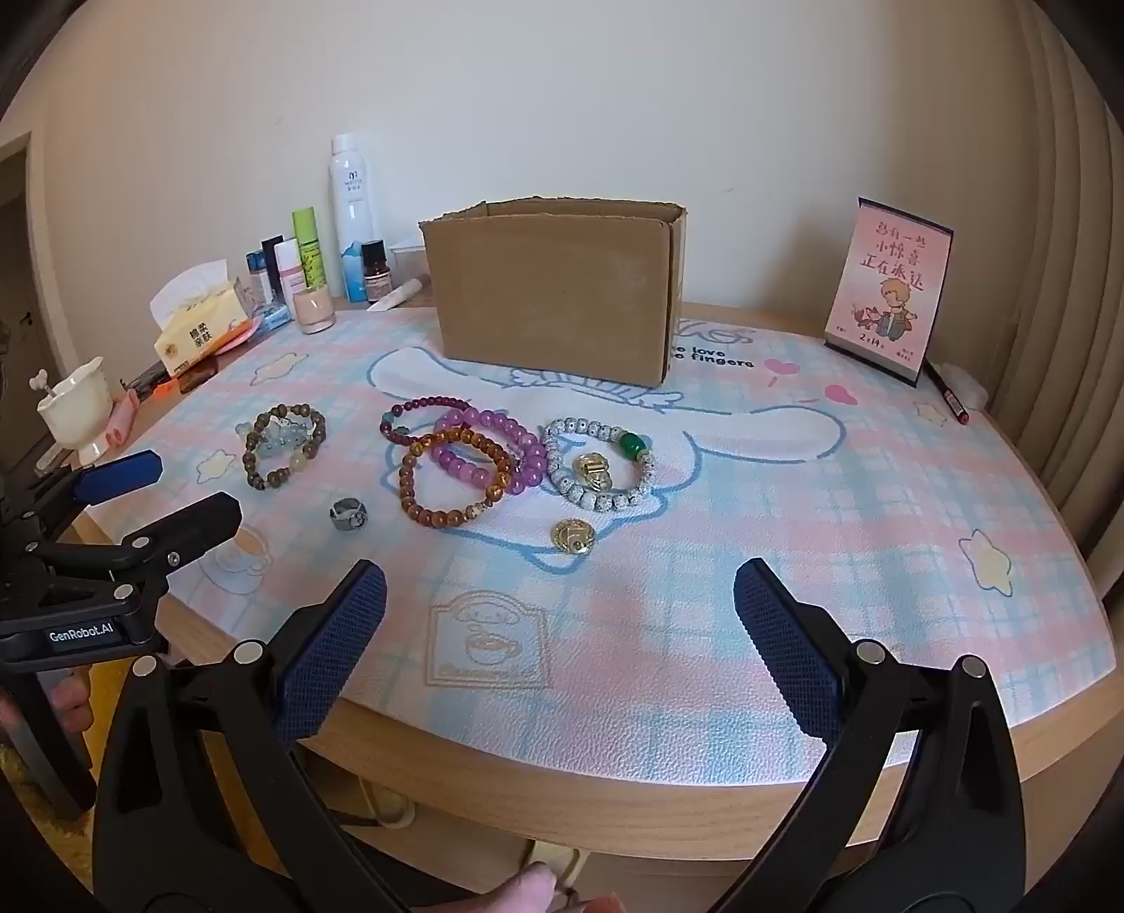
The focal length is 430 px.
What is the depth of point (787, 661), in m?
0.074
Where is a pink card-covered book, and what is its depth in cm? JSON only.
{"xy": [884, 312], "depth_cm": 29.5}
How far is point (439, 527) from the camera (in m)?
0.191
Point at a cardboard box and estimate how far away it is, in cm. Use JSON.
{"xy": [575, 286], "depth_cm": 26.4}
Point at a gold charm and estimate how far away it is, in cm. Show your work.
Position in the image: (575, 537)
Edges: (553, 528), (593, 543)
Size in the image = √((593 − 553)² + (543 − 528)²) = 43 px
Physical size ≈ 1.9 cm
Depth = focal length × physical size ÷ size in the image = 430 × 1.9 ÷ 43 = 19.0 cm
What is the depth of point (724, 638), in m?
0.144
